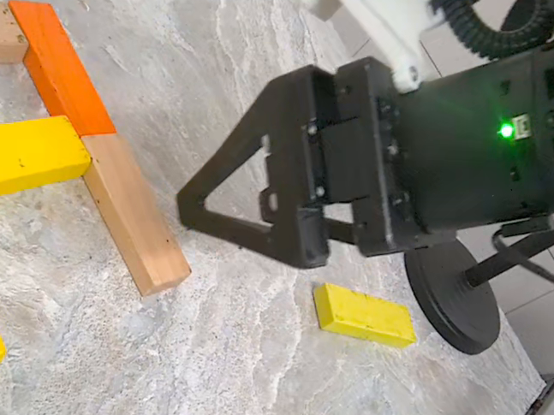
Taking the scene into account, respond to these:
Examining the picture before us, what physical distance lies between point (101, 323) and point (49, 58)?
0.15 metres

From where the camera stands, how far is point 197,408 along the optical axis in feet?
0.94

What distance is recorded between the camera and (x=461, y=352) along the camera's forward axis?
0.50 m

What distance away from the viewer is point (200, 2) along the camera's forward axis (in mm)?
500

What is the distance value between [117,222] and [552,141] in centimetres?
20.4

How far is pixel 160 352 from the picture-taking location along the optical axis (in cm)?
28.8

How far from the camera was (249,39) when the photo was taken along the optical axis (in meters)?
0.52

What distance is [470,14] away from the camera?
0.23 m

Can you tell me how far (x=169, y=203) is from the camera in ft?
1.15

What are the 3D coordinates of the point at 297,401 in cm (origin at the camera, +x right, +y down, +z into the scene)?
(1.1, 11.0, 33.6)

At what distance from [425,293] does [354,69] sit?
29.8 centimetres

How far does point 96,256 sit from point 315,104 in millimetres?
137

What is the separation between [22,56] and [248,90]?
0.636ft

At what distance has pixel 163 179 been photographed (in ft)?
1.18

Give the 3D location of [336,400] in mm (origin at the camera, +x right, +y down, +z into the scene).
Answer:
(36, 117, 360)

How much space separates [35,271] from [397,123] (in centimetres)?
17.5

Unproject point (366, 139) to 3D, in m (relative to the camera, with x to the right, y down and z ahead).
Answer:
(0.033, -0.023, 0.235)

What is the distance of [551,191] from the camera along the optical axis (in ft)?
0.74
